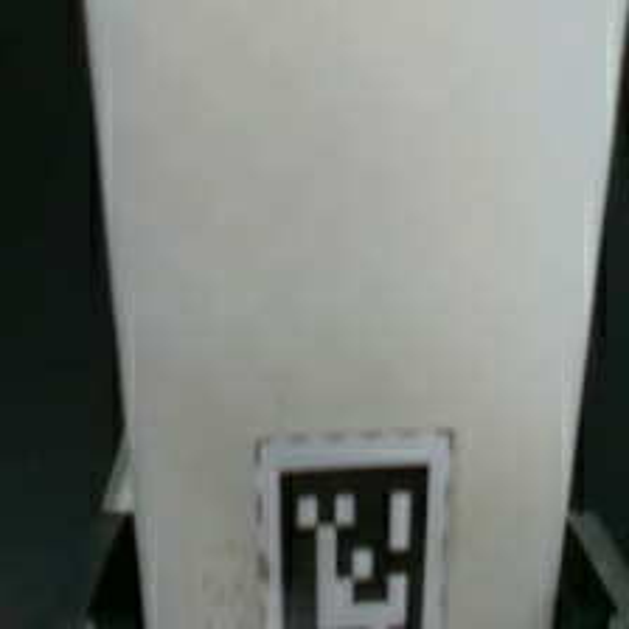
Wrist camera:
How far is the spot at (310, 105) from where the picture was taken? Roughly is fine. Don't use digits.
five centimetres
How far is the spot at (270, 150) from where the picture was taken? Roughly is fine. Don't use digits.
five centimetres
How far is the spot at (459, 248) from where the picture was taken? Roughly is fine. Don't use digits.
six centimetres
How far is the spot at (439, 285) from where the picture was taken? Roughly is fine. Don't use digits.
six centimetres
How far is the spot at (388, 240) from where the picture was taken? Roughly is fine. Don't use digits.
six centimetres
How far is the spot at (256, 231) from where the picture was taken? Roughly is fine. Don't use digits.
six centimetres
